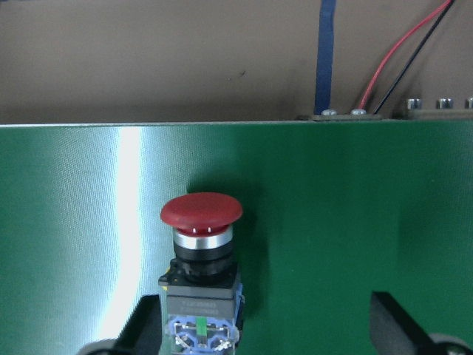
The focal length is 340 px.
Query: Depth to the red button at (x=201, y=267), please. Use a full sentence.
Result: The red button at (x=201, y=267) has a depth from the camera of 6.2 inches.
Query: Depth to the spot at pixel (x=176, y=57), please. Use a full sentence.
Result: The spot at pixel (x=176, y=57) has a depth from the camera of 9.5 inches.
Query: Depth to the spot at pixel (x=65, y=168), please. Use a full sentence.
Result: The spot at pixel (x=65, y=168) has a depth from the camera of 7.5 inches.
Query: Depth to the spot at pixel (x=221, y=296), please. Use a full sentence.
Result: The spot at pixel (x=221, y=296) has a depth from the camera of 6.0 inches.
